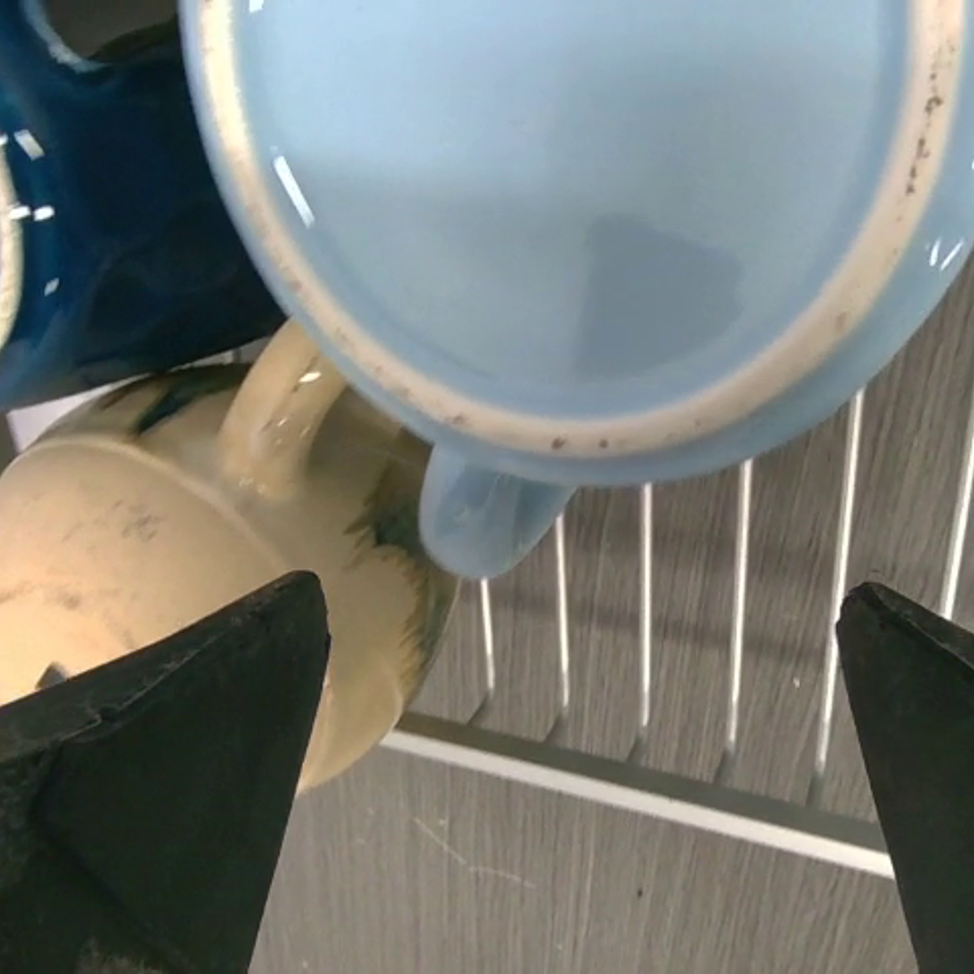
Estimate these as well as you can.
**Question:** In the camera image, which side of the tan cup at pixel [232, 475] is the hand on: right or left?
a. left
b. right
**Answer:** b

**Question:** Versus the light blue cup at pixel [607, 212], is the tan cup at pixel [232, 475] closer or farther in camera depth?
a. farther
b. closer
**Answer:** a

**Question:** Judging by the photo, is the light blue cup at pixel [607, 212] more to the left or more to the right than the tan cup at pixel [232, 475]?
a. left
b. right
**Answer:** b

**Question:** Considering only the vertical axis of the image, is the tan cup at pixel [232, 475] down or up from the light blue cup at pixel [607, 212]?
a. up
b. down
**Answer:** b

